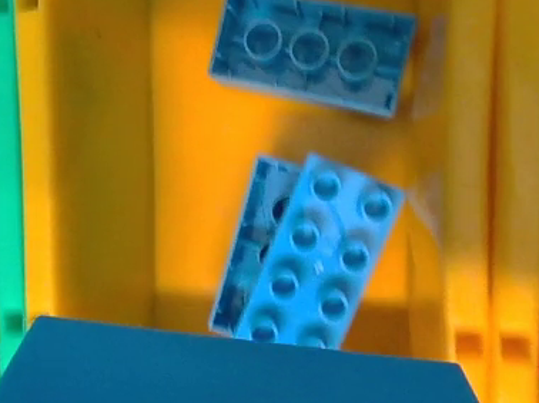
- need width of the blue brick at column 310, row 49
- Something like 1.3 inches.
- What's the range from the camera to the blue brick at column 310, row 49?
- About 7.4 inches.
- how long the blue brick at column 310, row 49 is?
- Roughly 2.5 inches at its longest.
